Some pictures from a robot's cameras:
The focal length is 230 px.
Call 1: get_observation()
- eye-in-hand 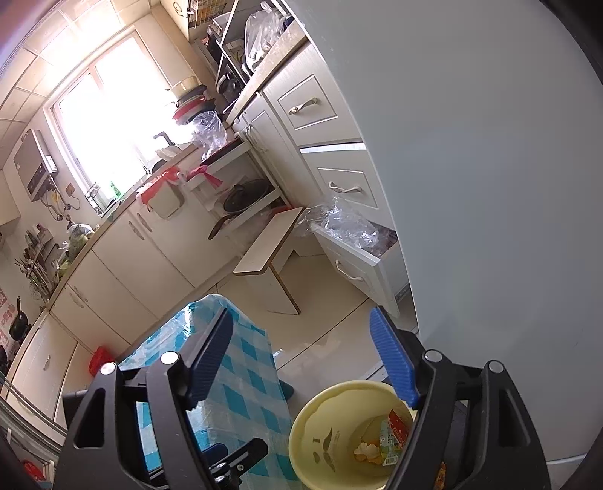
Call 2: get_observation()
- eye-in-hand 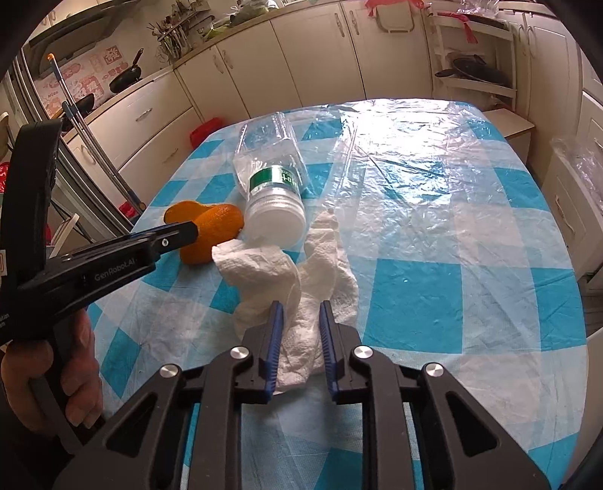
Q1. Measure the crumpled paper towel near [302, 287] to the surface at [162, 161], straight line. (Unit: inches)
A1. 55.4

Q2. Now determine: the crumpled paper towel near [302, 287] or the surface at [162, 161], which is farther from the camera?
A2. surface at [162, 161]

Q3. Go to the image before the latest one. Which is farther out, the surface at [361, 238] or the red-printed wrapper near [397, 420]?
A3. surface at [361, 238]

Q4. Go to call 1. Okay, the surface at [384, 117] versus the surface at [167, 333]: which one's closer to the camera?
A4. surface at [384, 117]

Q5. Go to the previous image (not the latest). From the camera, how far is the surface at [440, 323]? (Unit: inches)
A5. 9.8

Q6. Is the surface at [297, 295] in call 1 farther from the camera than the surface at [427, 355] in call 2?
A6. Yes.

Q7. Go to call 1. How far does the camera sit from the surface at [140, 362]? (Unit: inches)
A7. 14.9

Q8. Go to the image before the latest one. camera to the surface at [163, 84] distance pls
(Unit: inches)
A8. 47.4

